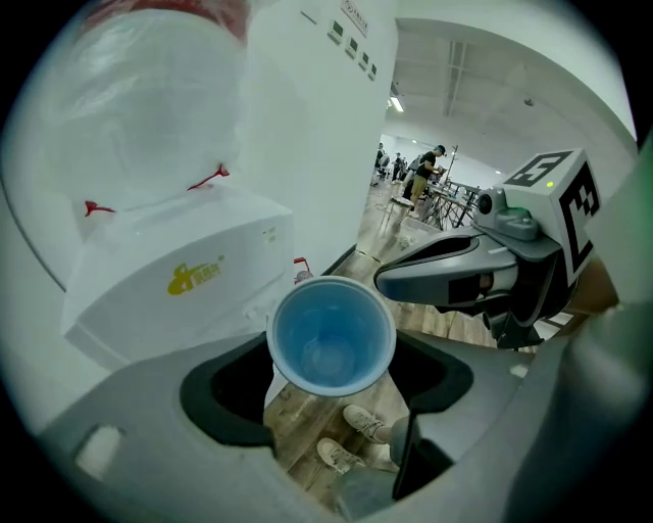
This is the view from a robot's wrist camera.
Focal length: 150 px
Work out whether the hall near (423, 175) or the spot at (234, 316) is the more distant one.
My answer is the hall near (423, 175).
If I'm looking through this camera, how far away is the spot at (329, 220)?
That's 0.903 m.
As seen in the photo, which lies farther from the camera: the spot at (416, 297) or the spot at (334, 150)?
Probably the spot at (334, 150).
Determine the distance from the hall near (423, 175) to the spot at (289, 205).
Looks like 3.391 m.
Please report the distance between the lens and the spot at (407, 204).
It's 2.187 m away.
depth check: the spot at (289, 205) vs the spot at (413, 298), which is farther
The spot at (289, 205) lies farther out.
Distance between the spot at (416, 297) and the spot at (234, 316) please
I get 0.267 m.
